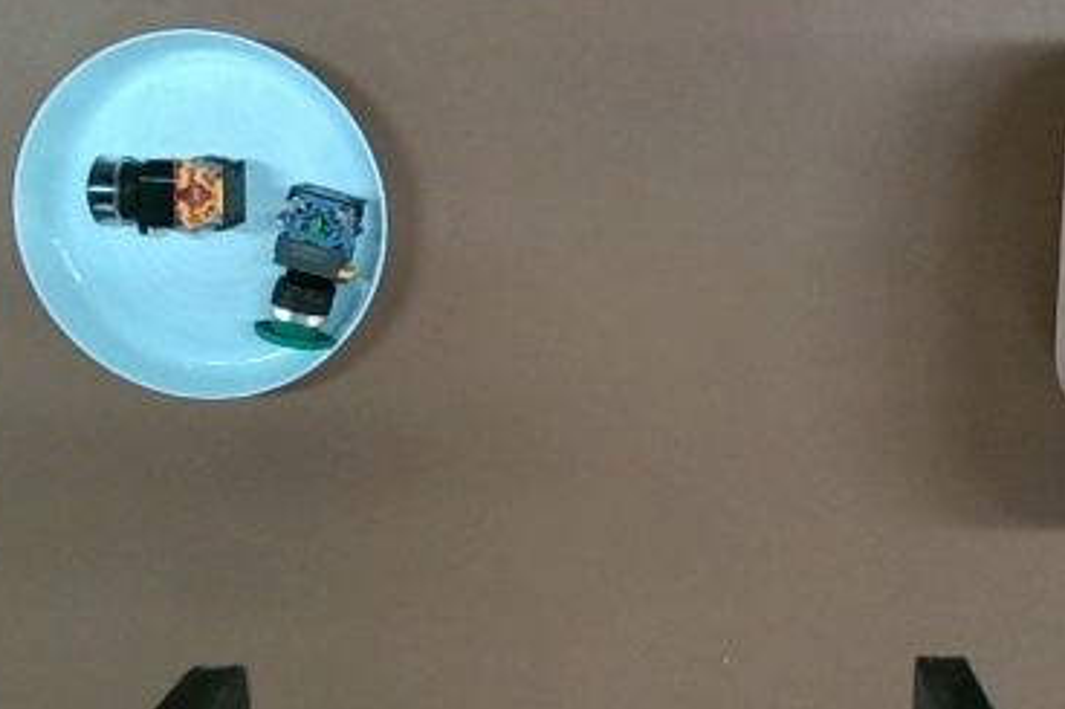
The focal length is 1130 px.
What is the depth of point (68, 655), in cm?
61.3
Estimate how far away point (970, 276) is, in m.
0.579
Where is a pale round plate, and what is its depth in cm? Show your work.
Pixel: (160, 305)
Endpoints: (201, 33), (201, 397)
Size in the image = 397 - 33 = 364 px
True size ~ 18.4 cm
Depth = focal length * true size / size in the image = 1130 * 18.4 / 364 = 57.1 cm
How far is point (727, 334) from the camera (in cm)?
58.4
